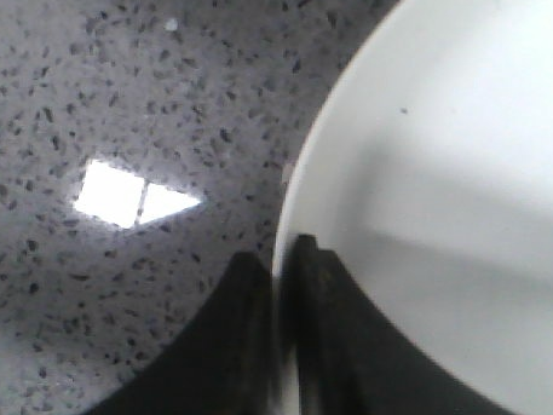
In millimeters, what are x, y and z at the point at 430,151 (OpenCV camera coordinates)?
(34, -12, 131)

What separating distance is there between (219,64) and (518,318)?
0.289 feet

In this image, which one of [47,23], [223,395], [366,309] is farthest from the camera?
[47,23]

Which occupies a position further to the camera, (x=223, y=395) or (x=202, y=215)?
(x=202, y=215)

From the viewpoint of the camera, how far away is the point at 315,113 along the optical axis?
127 millimetres

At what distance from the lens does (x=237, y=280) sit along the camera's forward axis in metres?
0.108

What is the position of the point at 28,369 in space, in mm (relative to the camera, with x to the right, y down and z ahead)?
(-55, 36, 138)

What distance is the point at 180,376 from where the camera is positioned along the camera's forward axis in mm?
76

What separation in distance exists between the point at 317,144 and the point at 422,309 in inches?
1.78

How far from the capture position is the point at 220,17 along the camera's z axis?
12.4 centimetres

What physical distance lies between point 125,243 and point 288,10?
0.204ft

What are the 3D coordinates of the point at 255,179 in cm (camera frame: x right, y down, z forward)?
(-0.5, -0.6, 13.0)

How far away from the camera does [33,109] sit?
0.128 metres

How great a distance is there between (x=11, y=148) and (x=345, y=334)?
0.085 m

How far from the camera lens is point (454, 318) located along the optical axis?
5.42 inches

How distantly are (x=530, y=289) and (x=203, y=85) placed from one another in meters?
0.086

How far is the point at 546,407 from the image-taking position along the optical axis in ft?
0.460

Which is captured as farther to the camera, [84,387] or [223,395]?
[84,387]

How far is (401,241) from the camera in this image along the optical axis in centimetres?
13.5

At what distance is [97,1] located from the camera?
0.124m

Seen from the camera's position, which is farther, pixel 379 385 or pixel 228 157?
pixel 228 157

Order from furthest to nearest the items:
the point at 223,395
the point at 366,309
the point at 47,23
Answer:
the point at 47,23
the point at 366,309
the point at 223,395

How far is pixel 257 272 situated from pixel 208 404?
43 mm
